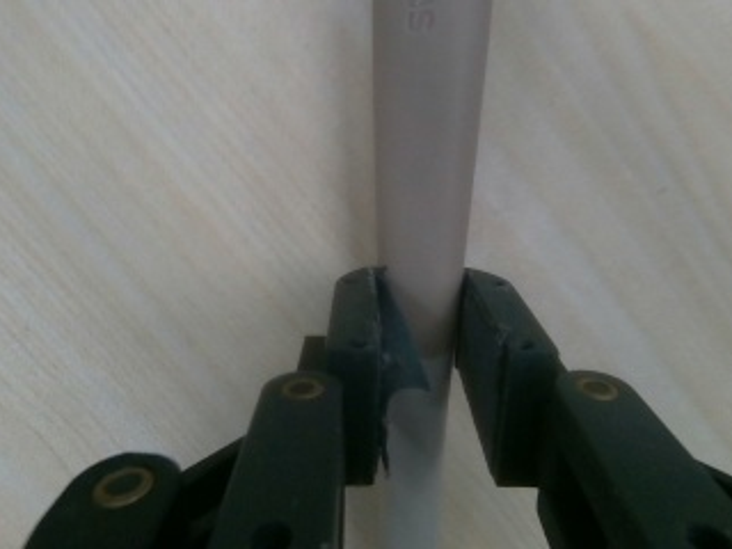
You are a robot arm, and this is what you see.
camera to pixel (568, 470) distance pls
Estimated at 67 millimetres.
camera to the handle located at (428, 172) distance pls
Estimated at 90 millimetres.
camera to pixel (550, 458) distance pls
Estimated at 72 millimetres.
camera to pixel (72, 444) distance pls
Estimated at 121 millimetres.
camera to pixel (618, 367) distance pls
Estimated at 135 millimetres.
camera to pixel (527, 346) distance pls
Estimated at 75 millimetres.
